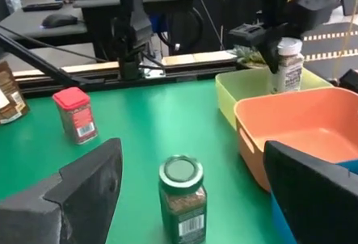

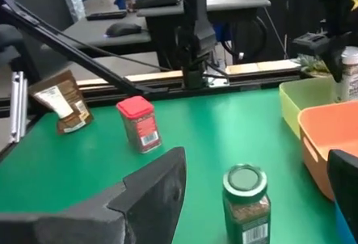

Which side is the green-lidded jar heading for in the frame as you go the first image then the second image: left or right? right
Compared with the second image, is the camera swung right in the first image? yes
